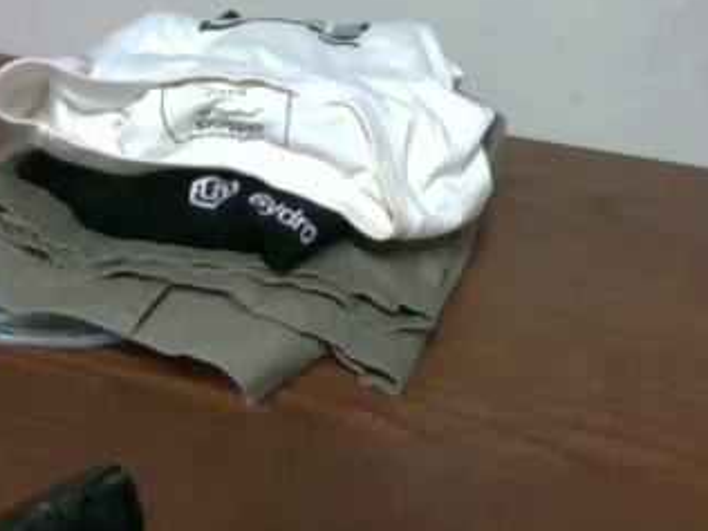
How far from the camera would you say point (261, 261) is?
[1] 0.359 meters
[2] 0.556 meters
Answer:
1
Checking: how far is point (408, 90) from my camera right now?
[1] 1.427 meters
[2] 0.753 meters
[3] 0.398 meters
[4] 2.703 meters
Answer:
3
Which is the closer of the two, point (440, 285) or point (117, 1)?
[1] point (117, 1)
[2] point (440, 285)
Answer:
2
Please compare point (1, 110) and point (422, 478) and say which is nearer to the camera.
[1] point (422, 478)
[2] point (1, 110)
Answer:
1
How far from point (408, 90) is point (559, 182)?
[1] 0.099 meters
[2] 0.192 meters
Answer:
2
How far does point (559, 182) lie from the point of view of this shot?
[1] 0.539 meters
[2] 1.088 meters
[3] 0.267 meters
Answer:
1
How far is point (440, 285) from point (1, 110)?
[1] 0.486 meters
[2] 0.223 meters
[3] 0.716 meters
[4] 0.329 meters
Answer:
2
